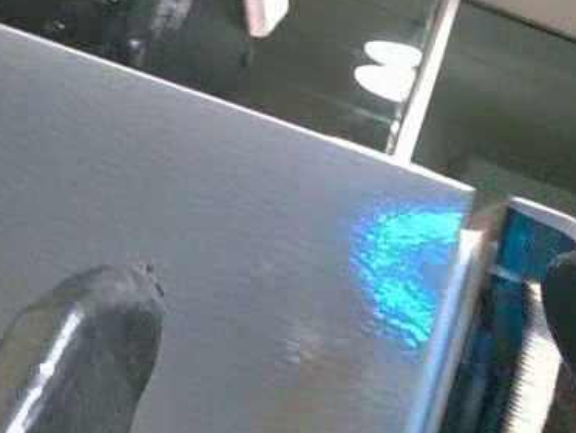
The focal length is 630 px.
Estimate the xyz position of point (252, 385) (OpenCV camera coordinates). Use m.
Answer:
(-0.008, 0.039, 0.143)

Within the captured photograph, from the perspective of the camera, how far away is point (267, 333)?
0.145m

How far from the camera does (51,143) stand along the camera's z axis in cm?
15.8

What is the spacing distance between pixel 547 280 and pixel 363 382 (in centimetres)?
5.9

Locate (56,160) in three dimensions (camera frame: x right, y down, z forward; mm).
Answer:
(-57, -14, 157)

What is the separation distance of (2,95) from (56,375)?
0.115m

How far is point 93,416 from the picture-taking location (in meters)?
0.074

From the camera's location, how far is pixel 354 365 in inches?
5.73

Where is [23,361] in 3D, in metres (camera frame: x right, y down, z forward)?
(-0.029, 0.016, 0.068)

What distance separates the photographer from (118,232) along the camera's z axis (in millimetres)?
151

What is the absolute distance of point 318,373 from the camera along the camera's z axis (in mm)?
144

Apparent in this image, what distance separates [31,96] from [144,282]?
8.7cm

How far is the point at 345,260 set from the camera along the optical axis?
14.9cm

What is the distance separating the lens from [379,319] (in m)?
0.148

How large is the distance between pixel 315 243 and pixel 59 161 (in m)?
0.067

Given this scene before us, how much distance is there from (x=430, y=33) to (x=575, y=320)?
103.2cm

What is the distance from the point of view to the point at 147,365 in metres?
0.096
